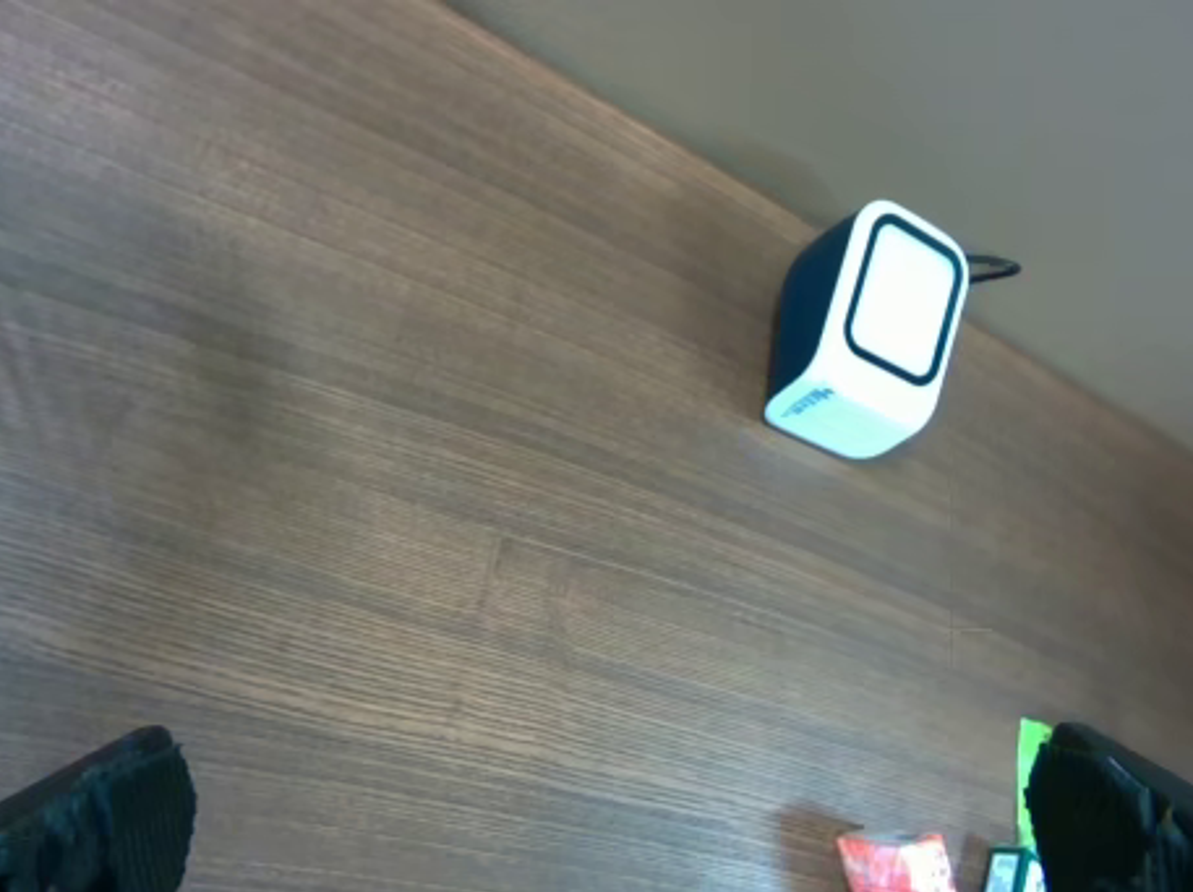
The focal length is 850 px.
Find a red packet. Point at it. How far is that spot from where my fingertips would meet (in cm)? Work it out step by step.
Where the fingertips would meet: pixel (606, 772), depth ≈ 9.5 cm
Red packet: pixel (901, 882), depth ≈ 40.0 cm
Ahead = object depth - fingertip depth = 40.0 - 9.5 = 30.5 cm
Right of the fingertips ≈ 13.7 cm
Down from the fingertips ≈ 16.1 cm
Distance = √(ahead² + right² + down²) = √(30.5² + 13.7² + 16.1²) = 37.1 cm
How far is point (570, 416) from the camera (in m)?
0.433
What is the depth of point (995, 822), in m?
0.498
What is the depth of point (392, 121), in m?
0.431
